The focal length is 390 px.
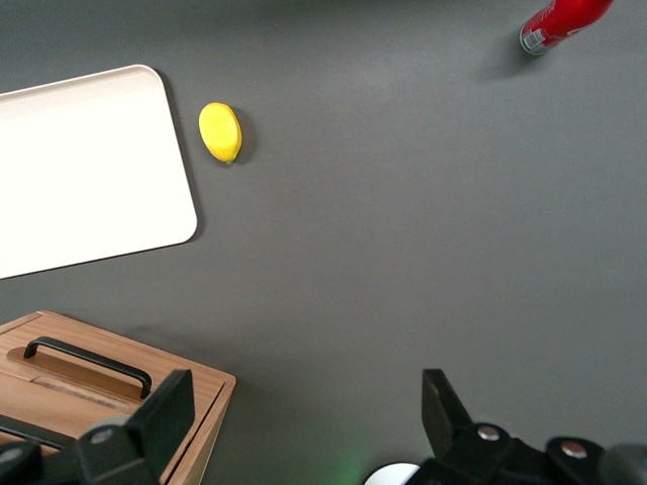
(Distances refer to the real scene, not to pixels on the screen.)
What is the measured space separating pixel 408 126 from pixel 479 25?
175 millimetres

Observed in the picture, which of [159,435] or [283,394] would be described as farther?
[283,394]

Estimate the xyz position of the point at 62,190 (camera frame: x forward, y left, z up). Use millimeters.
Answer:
(605, 417, 82)

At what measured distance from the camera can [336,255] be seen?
2.037 feet

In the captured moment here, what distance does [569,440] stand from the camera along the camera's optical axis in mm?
93

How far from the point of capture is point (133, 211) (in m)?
0.609

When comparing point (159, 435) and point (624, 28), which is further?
point (624, 28)

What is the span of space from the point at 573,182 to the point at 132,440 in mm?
675

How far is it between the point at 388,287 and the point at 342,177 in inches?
7.52

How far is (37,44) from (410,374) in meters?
0.772

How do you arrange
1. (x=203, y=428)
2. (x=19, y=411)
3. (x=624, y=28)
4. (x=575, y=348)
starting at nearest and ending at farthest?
(x=19, y=411) < (x=203, y=428) < (x=624, y=28) < (x=575, y=348)

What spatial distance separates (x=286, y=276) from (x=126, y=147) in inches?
12.46

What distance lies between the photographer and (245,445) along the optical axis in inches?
26.70

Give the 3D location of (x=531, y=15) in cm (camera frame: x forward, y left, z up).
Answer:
(56.2, -29.6, 33.2)

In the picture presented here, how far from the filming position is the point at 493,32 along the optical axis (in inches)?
22.27

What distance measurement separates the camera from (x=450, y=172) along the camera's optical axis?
59.9 centimetres

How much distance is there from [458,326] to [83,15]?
0.746 m

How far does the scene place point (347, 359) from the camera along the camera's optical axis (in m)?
0.650

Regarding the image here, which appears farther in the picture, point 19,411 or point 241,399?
point 241,399

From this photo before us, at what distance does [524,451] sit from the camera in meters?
0.096

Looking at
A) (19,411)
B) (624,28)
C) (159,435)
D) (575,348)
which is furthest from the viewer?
(575,348)

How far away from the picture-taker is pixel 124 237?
0.616 meters

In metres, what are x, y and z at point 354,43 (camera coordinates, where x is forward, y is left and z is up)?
(0.569, -0.038, 0.293)
